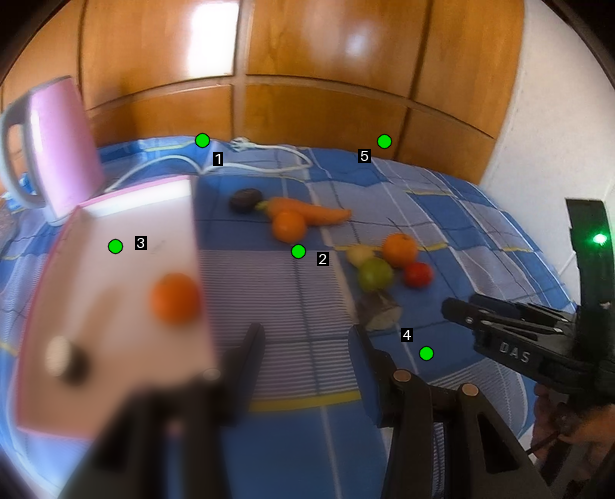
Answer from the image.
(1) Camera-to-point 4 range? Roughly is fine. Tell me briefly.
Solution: Roughly 172 millimeters from the viewpoint.
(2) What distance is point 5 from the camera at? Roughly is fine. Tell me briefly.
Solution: 490 millimeters, roughly.
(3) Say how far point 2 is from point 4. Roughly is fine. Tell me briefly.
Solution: Approximately 160 millimeters.
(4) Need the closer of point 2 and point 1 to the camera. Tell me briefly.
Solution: Point 2, I think.
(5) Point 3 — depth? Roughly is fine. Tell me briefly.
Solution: 206 millimeters or so.
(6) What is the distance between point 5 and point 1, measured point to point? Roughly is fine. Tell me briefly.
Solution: About 412 millimeters apart.
